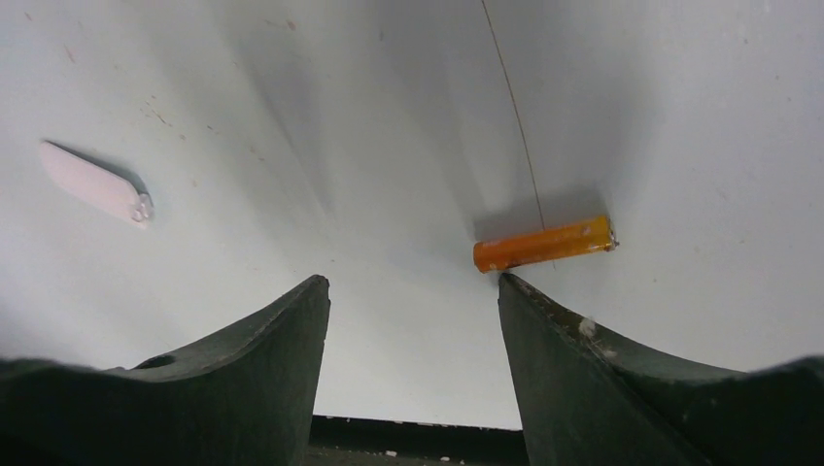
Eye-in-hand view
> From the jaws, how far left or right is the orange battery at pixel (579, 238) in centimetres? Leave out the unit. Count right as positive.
4.9
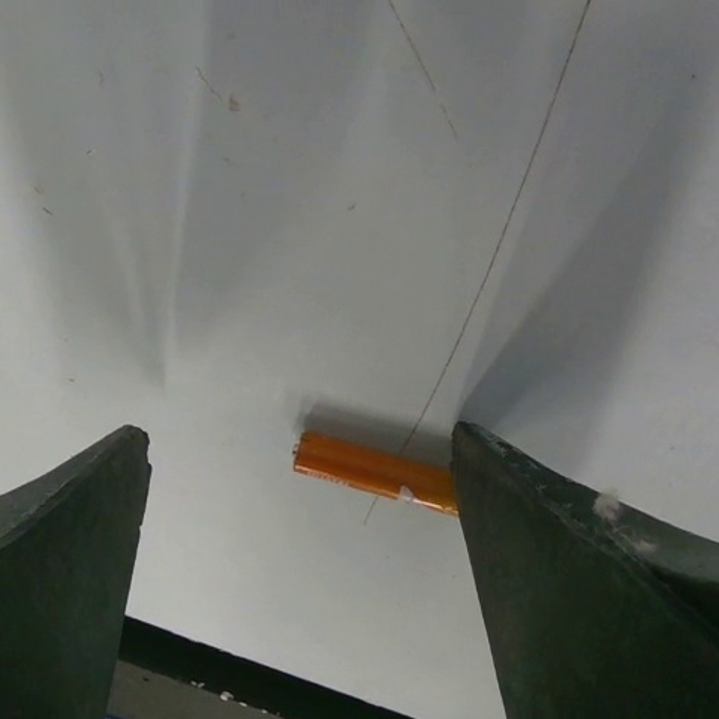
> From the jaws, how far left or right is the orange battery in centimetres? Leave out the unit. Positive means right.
0.9
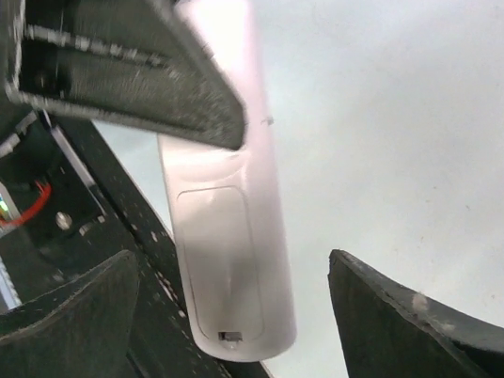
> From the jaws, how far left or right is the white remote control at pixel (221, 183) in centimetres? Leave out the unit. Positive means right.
-0.4
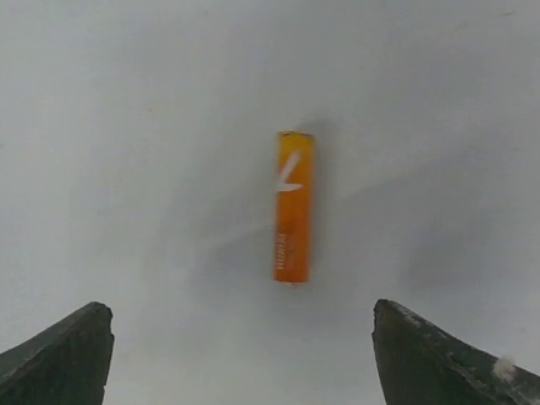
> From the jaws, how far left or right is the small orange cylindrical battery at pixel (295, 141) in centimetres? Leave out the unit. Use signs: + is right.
1.6
